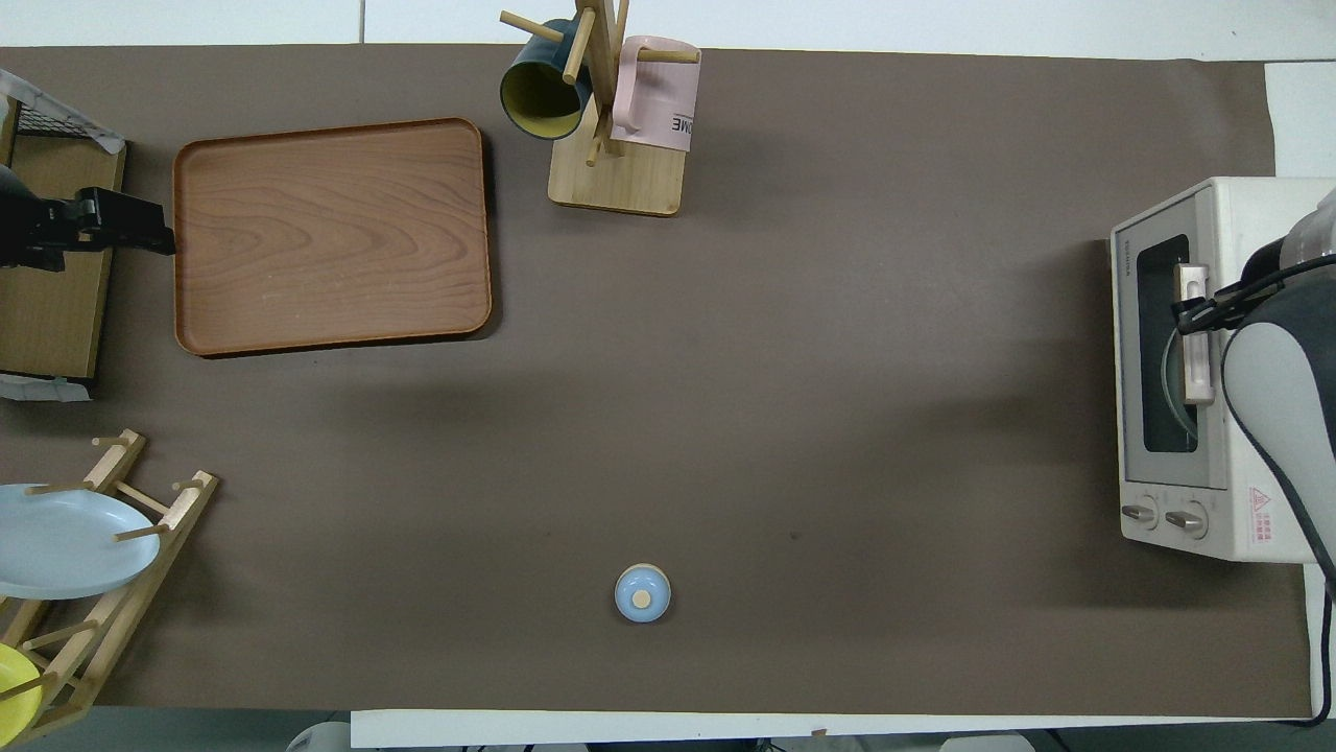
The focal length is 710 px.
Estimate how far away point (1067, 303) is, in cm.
86.1
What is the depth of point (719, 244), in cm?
87.2
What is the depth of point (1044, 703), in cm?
81.7
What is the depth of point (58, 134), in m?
0.87
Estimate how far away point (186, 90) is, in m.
0.88
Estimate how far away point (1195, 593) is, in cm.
83.7
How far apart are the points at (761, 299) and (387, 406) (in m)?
0.46
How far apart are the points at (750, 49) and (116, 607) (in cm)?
96.6
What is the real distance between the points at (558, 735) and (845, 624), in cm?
35.3
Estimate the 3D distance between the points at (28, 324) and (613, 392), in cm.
69.2
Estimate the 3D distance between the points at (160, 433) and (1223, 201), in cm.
115.9
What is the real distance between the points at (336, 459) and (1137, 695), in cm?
96.6
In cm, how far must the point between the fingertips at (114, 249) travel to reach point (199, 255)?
31.0
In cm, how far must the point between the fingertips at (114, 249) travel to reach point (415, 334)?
31.6
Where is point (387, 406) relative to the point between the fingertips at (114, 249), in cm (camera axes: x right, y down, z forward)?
11.2, 13.8, 27.2
